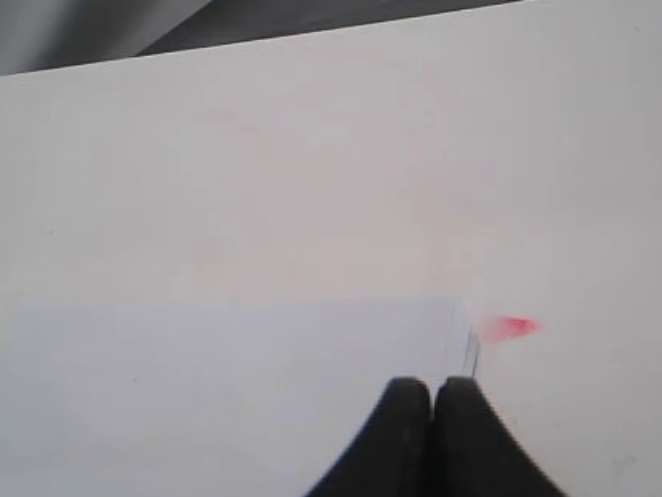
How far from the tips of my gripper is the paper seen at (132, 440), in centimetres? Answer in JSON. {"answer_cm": 37.1}
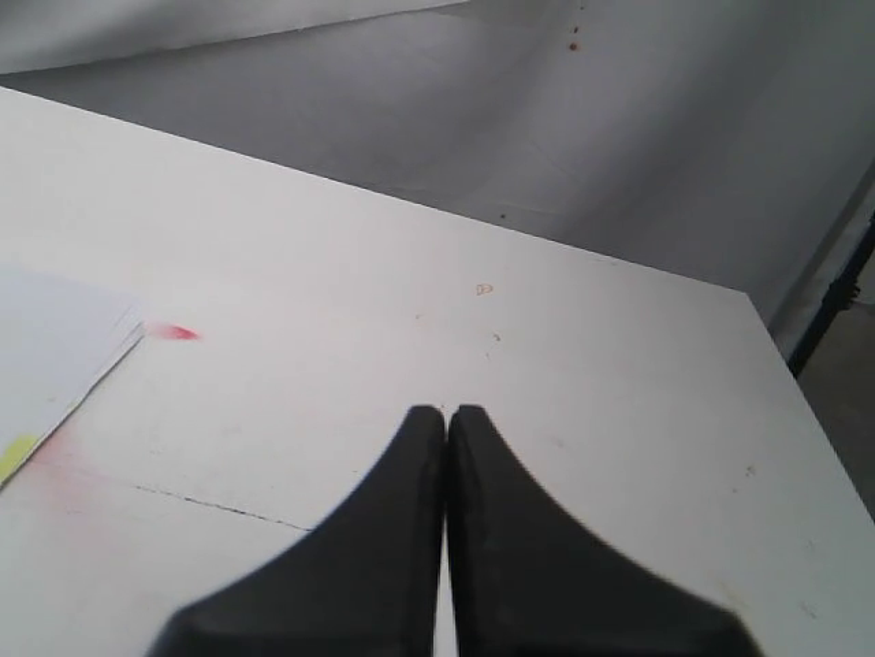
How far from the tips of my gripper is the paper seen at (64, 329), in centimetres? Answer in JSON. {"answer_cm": 37.4}
